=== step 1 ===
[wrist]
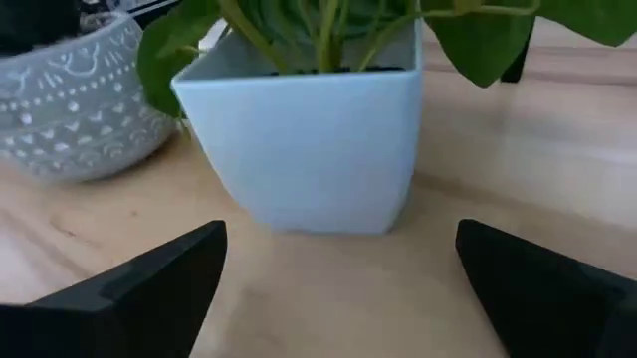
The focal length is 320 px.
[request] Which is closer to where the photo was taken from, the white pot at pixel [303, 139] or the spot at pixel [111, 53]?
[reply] the white pot at pixel [303, 139]
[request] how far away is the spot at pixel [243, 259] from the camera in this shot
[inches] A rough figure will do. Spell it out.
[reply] five inches
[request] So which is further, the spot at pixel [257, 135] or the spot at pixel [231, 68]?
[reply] the spot at pixel [231, 68]
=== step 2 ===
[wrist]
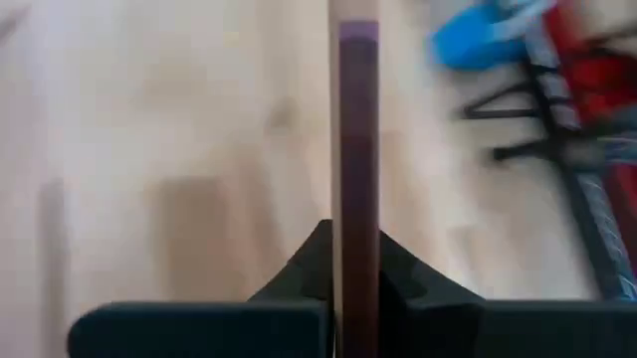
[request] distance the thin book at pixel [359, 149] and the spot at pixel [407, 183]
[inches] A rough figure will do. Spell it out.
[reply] eleven inches
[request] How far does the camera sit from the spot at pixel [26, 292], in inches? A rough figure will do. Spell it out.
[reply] six inches
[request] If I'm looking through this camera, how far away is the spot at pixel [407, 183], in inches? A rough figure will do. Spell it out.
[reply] thirteen inches
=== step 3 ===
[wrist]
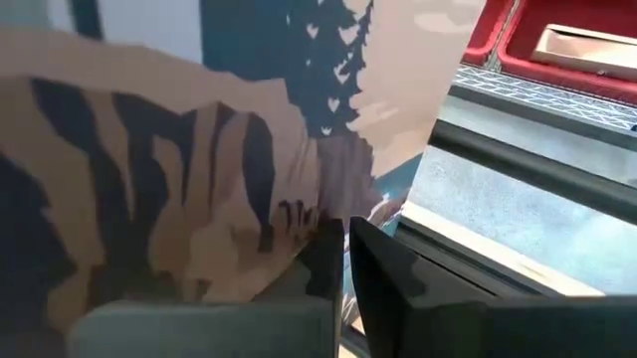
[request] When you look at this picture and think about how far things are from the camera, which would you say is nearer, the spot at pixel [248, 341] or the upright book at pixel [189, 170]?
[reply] the spot at pixel [248, 341]
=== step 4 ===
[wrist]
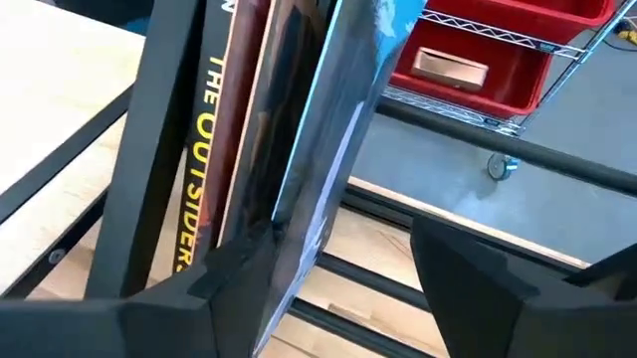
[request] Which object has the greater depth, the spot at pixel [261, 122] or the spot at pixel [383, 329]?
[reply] the spot at pixel [383, 329]
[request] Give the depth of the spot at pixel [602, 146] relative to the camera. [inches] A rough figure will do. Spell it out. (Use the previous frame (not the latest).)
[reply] forty-three inches
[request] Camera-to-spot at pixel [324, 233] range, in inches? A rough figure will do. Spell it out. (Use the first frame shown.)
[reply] five inches
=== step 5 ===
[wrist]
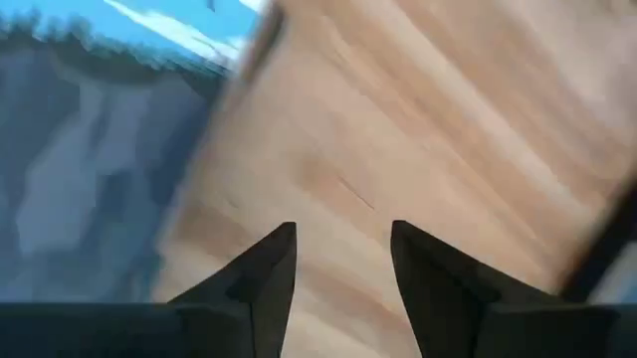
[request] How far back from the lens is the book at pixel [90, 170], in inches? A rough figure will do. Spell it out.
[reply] five inches
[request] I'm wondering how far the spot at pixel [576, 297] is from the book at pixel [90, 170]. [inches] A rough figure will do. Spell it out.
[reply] ten inches
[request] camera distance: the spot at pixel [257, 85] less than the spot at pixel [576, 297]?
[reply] yep
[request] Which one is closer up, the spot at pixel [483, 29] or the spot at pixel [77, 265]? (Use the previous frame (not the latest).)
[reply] the spot at pixel [77, 265]
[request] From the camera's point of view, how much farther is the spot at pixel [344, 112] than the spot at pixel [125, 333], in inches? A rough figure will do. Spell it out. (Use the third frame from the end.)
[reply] two inches
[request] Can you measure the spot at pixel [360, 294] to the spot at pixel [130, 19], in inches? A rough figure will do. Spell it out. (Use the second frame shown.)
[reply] ten inches
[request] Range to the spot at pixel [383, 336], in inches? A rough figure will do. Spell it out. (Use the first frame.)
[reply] four inches
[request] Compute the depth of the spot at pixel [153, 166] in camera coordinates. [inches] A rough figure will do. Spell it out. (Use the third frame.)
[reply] two inches
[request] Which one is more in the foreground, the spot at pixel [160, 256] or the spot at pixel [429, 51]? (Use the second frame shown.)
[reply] the spot at pixel [160, 256]
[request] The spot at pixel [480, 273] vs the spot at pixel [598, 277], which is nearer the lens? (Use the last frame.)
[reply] the spot at pixel [480, 273]
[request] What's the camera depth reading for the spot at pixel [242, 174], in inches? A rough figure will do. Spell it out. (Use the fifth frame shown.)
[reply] five inches
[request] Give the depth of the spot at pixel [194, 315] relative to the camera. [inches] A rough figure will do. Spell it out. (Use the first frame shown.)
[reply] three inches
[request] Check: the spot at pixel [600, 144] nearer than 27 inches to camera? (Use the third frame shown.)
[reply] nope
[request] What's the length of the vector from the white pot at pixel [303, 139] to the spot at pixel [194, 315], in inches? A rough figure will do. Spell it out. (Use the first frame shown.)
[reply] two inches
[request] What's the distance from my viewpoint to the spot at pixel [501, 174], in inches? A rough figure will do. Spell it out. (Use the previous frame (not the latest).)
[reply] fifty-six inches
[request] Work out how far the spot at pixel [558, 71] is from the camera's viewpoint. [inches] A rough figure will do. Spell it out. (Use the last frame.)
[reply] six inches
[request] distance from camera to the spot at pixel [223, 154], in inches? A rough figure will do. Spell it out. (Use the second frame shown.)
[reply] nine inches
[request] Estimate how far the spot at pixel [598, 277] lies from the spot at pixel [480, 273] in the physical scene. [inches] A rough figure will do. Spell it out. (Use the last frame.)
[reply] seven inches
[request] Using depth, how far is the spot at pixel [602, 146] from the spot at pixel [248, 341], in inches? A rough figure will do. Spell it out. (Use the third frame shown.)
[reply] fifty-seven inches
